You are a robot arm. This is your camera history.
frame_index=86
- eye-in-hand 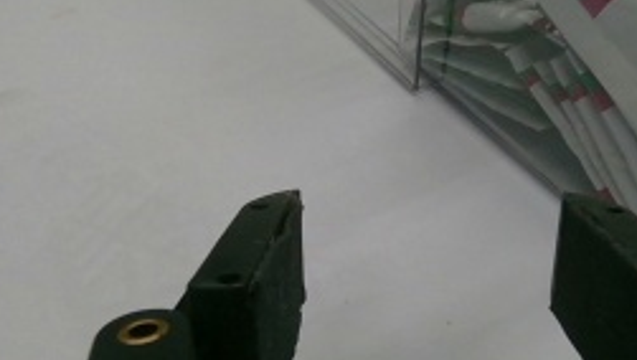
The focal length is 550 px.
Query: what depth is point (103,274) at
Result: 18.5 centimetres.
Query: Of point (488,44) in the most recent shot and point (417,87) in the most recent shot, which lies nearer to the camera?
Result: Point (488,44) in the most recent shot.
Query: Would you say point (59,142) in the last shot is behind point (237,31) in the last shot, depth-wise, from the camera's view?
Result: No.
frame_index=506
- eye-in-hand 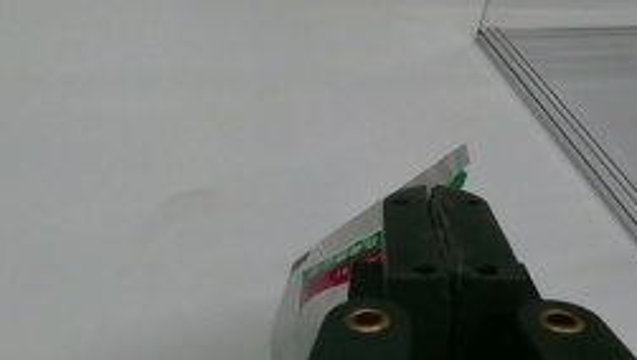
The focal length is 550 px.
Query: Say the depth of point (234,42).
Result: 26.4 centimetres.
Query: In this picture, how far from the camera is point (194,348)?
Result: 15.0 centimetres.
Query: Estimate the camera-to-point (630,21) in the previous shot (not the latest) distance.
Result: 14.6 centimetres.
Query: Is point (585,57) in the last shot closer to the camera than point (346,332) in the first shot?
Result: No.
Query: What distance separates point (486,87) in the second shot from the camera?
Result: 25.6 centimetres.
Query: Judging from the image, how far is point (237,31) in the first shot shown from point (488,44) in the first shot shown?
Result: 13.3 centimetres.
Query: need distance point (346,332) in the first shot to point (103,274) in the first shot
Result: 8.2 centimetres.
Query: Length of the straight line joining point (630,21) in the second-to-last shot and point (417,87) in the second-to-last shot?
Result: 10.3 centimetres.
